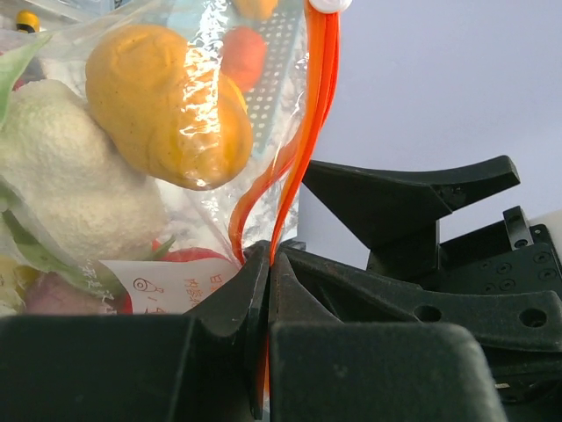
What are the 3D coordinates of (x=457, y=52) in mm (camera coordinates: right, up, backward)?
(364, 341, -713)

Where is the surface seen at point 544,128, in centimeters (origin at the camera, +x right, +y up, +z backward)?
(51.4, 17.0, -66.7)

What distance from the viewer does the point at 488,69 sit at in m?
0.69

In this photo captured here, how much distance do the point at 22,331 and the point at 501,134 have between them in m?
0.83

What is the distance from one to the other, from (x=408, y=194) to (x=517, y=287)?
0.07 meters

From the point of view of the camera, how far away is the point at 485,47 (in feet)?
2.28

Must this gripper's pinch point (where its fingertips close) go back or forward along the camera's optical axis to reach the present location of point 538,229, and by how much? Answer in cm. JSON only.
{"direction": "forward", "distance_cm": 2.1}

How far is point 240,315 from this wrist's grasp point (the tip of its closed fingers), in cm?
7.2

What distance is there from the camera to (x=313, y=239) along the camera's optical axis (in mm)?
870

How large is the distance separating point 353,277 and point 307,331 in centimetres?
11.5

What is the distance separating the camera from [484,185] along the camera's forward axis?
0.19 meters

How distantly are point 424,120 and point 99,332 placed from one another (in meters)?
0.81

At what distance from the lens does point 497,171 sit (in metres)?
0.18

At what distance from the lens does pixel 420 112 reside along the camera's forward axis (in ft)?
2.46

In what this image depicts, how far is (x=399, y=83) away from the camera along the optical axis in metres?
0.76

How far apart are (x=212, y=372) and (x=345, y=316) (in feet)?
0.36

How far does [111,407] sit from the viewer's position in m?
0.03

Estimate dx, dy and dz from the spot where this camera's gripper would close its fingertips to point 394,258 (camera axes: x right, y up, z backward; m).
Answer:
(0.076, -0.008, -0.065)

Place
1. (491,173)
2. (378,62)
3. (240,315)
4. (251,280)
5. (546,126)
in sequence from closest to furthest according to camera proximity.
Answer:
(240,315), (251,280), (491,173), (546,126), (378,62)

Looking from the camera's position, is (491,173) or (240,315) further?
(491,173)

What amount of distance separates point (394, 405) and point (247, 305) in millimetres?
59

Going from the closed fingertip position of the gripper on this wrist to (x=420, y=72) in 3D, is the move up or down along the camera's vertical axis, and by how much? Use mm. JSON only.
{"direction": "up", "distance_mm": 328}

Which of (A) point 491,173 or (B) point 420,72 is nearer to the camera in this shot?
(A) point 491,173

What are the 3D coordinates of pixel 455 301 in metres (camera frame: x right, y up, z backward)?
(0.066, -0.033, -0.130)

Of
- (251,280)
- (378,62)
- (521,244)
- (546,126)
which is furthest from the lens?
(378,62)

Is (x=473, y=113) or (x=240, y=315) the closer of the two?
(x=240, y=315)

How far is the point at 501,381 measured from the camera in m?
0.12
